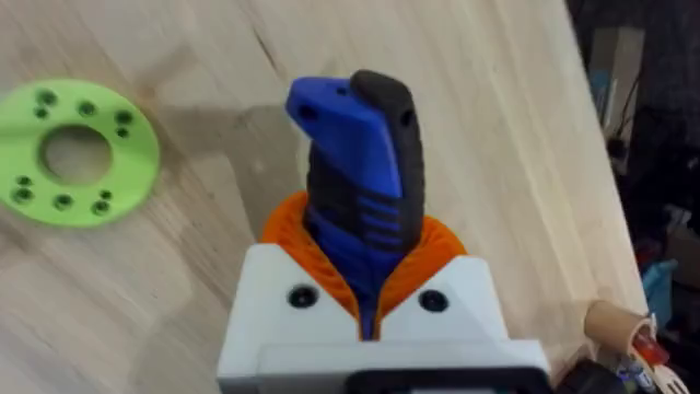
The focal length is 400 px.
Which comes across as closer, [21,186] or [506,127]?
[21,186]

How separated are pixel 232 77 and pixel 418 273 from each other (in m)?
0.209

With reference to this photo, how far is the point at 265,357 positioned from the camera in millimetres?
106

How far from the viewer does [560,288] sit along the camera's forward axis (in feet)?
1.648

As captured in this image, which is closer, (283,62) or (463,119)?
(283,62)

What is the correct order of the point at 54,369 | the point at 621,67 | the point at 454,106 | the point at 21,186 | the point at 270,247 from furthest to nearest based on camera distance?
the point at 621,67 > the point at 454,106 > the point at 54,369 > the point at 21,186 > the point at 270,247

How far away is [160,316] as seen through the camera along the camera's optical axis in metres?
0.288

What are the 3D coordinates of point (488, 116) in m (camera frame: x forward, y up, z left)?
(0.400, 0.075, -0.133)

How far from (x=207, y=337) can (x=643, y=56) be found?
2267mm

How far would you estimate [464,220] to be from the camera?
0.408 m

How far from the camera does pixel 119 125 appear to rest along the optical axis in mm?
240

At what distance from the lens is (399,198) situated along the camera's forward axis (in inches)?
6.00

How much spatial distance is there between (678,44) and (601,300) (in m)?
2.086

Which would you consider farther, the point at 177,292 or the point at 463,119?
the point at 463,119

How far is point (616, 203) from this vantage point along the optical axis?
0.526 metres

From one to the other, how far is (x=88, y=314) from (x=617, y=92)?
81.23 inches

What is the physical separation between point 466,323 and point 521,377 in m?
0.023

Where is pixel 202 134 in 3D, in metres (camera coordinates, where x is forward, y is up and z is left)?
(0.280, 0.040, 0.106)

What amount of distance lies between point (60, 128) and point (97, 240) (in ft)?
0.241

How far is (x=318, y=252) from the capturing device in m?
0.153

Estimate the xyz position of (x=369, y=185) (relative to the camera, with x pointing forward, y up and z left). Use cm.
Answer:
(15.0, 0.2, -0.5)

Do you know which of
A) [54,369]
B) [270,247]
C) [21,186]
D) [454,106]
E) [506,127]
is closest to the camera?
[270,247]

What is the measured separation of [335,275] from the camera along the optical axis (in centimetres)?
14.4
